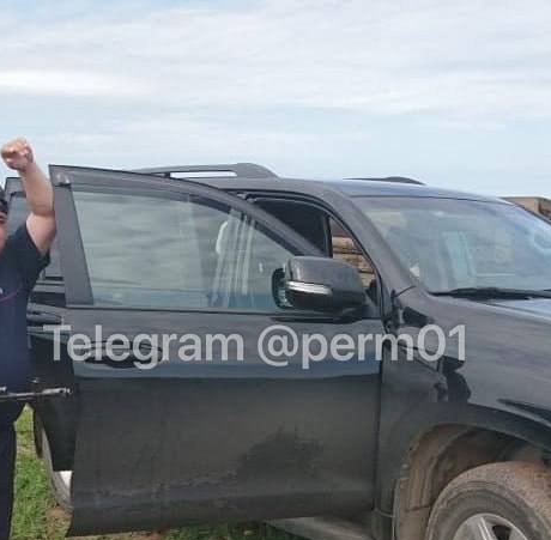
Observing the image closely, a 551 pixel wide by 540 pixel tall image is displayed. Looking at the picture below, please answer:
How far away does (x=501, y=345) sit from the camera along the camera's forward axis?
340 centimetres

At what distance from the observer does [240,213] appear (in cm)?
411

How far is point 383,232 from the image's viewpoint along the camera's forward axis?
4079 mm

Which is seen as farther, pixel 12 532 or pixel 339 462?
pixel 12 532

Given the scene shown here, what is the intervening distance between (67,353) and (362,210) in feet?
4.46

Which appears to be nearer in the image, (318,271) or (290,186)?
(318,271)

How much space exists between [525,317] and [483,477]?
567 millimetres

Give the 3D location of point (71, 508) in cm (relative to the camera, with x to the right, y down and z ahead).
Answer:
(-74, 87, 360)

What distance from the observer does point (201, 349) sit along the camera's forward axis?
148 inches

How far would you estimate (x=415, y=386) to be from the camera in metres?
3.60

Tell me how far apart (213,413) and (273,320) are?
44cm

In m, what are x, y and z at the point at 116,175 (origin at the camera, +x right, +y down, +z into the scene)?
(-0.64, -0.38, 3.98)

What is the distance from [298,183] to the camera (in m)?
4.44

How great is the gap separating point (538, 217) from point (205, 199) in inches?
70.2

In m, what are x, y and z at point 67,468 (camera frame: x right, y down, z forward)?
(-0.81, 0.77, 3.84)

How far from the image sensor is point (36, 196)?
145 inches

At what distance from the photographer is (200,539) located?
5124 millimetres

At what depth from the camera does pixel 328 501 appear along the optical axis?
12.4 ft

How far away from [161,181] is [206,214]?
23 cm

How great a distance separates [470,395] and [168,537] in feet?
7.77
